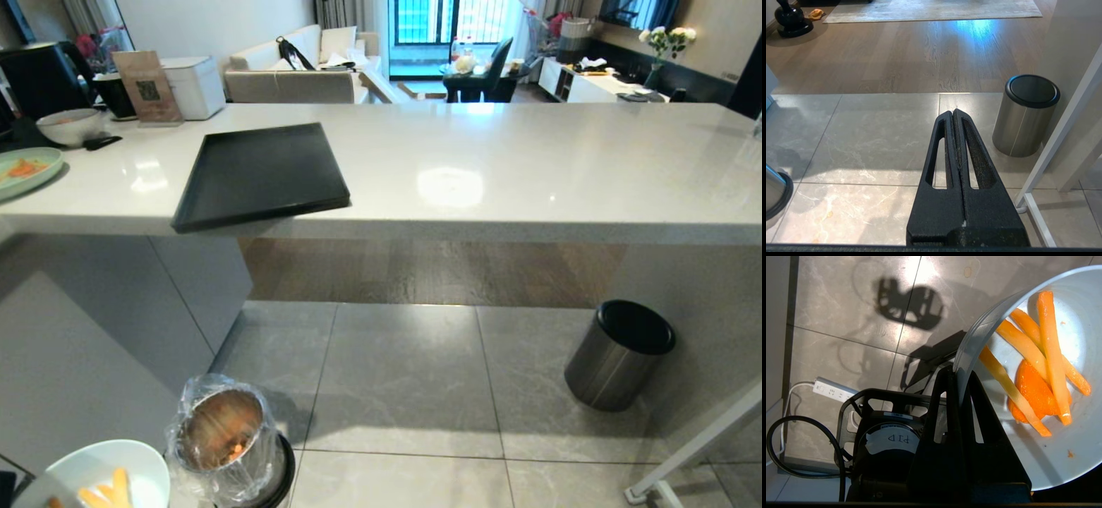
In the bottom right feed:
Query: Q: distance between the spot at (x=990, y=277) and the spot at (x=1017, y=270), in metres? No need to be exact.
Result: 0.10 m.
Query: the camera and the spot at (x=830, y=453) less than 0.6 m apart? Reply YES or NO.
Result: NO.
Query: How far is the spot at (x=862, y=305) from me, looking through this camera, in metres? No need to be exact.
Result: 0.82 m.
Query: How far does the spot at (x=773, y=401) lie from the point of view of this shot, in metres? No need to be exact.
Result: 0.76 m.
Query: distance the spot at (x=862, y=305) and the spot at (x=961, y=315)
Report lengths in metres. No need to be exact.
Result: 0.36 m.
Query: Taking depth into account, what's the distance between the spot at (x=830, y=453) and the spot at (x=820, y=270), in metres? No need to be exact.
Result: 0.78 m.
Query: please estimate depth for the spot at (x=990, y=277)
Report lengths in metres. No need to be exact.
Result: 0.82 m.
